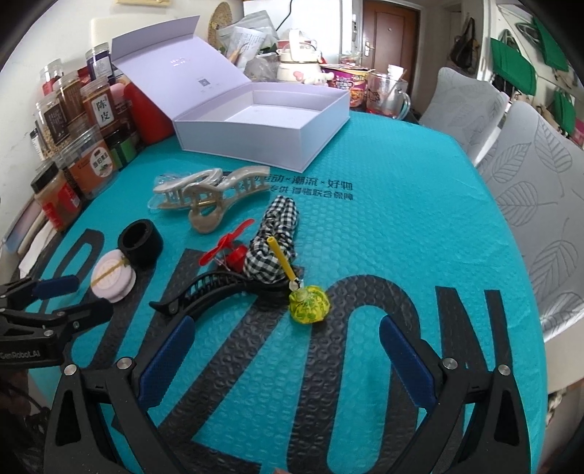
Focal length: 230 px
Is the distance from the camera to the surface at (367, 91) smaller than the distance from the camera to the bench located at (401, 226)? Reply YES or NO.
NO

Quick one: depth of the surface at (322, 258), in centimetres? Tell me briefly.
Looking through the camera, the surface at (322, 258) is about 18.2 centimetres away.

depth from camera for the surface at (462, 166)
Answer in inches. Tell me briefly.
The distance from the camera to the surface at (462, 166) is 10.4 inches.

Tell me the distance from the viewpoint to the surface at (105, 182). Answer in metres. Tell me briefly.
From the lens, the surface at (105, 182) is about 0.273 metres away.

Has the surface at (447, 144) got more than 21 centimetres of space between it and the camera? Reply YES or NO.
YES

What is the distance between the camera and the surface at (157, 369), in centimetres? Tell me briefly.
From the viewpoint of this photo, the surface at (157, 369) is 6.7 centimetres away.

